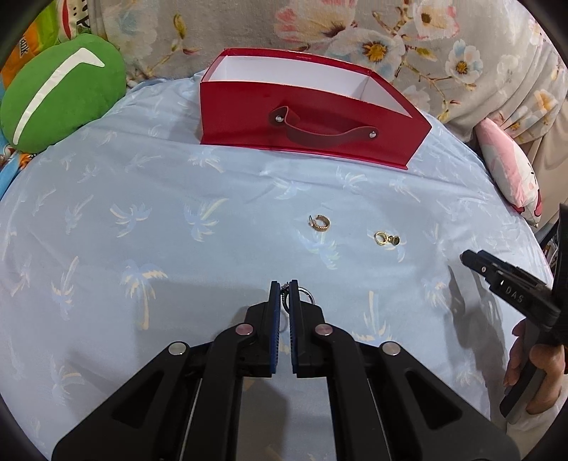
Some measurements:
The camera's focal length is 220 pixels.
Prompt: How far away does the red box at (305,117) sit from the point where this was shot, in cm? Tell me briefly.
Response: Measured from the camera, the red box at (305,117) is 24.0cm away.

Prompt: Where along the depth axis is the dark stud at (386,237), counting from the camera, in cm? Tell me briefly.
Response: The dark stud at (386,237) has a depth from the camera of 20.8cm.

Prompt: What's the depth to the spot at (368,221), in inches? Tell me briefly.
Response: The range from the camera to the spot at (368,221) is 8.7in.

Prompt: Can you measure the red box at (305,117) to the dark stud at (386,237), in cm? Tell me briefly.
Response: As the crow flies, the red box at (305,117) to the dark stud at (386,237) is 16.8cm.

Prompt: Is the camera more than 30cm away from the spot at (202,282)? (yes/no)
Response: no

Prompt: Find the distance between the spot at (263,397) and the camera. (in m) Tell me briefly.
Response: From the lens, the spot at (263,397) is about 0.107m away.

